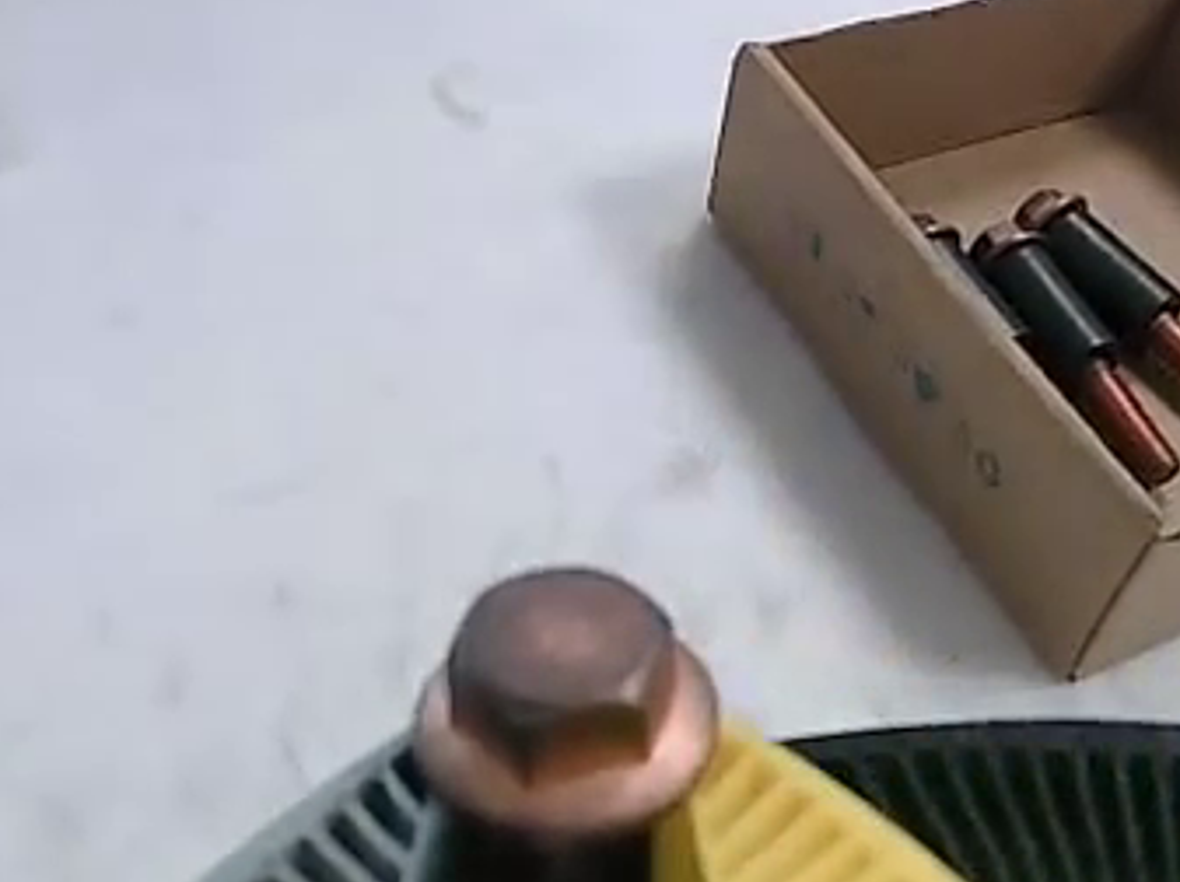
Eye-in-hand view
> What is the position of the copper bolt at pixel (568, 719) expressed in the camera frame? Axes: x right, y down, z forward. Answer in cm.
-0.6, 2.1, 10.6
